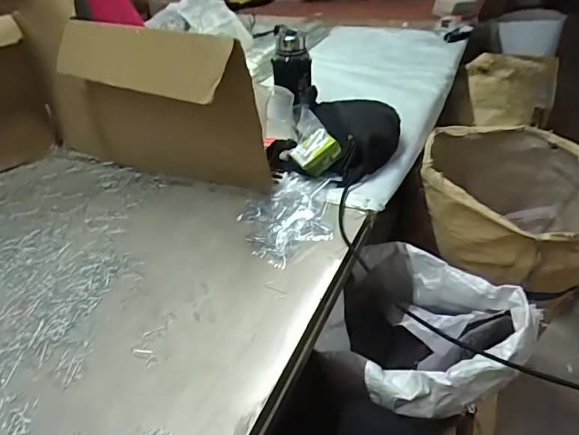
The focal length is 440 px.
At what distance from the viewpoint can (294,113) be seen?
0.836 m

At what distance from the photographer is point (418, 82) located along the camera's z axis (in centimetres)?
118.7

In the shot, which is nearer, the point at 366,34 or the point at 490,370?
the point at 490,370

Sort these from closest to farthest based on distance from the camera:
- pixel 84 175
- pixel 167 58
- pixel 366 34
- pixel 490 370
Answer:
pixel 490 370 → pixel 167 58 → pixel 84 175 → pixel 366 34

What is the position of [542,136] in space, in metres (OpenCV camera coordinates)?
(0.562, -0.179, 0.985)

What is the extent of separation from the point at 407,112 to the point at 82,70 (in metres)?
0.825

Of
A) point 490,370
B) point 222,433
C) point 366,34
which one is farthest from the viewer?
point 366,34

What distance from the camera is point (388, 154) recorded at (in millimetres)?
807

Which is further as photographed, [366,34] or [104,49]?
[366,34]

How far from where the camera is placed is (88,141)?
35.46 inches

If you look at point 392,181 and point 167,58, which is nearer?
point 167,58

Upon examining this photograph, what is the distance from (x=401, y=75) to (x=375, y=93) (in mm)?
135

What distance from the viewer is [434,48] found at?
1474 millimetres

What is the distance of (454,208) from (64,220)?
0.682 metres

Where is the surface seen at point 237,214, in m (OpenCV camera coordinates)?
(-0.081, -0.004, 0.694)

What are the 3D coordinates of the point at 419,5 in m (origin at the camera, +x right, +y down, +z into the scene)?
(0.725, -1.184, 2.484)

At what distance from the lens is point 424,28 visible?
1715 millimetres

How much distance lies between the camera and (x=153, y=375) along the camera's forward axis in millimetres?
474

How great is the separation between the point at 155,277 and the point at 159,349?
0.125 meters

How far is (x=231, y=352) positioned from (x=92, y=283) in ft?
0.775

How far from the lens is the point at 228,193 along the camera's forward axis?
749mm

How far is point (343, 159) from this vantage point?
2.497 ft

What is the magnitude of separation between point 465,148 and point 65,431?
0.935m
